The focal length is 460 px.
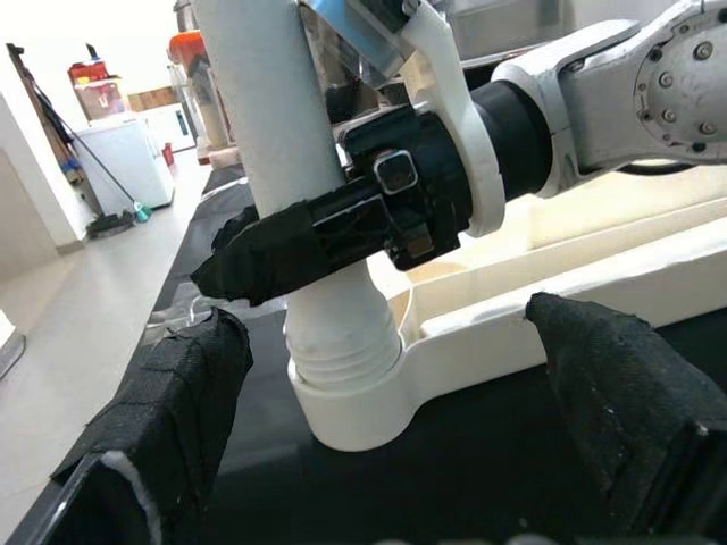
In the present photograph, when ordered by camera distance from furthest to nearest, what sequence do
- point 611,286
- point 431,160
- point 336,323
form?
point 611,286 → point 336,323 → point 431,160

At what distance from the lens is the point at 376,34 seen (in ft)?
0.503

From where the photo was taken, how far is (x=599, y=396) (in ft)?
0.252

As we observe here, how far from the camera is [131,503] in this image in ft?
0.203

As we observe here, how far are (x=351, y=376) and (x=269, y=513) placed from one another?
3.27 inches

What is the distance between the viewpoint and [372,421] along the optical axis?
23.2 centimetres

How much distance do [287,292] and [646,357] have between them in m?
0.128

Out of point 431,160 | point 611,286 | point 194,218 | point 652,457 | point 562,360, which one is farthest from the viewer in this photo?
point 194,218

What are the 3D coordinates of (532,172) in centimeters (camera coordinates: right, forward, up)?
(6.3, 16.9, 3.8)

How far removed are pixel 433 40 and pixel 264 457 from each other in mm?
210

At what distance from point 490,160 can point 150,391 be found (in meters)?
0.128

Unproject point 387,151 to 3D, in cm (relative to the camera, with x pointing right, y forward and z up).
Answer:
(0.9, 15.8, 4.2)

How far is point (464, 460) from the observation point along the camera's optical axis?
0.234m

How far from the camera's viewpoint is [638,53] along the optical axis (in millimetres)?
149

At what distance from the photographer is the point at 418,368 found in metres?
0.241

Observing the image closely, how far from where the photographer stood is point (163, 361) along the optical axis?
77 mm

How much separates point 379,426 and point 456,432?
0.042 m

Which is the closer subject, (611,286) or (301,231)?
(301,231)

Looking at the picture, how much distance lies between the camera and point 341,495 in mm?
232

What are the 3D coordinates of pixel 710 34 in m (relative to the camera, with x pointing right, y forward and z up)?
(0.106, 0.137, 0.072)

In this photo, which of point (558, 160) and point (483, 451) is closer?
point (558, 160)

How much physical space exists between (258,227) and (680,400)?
0.136m
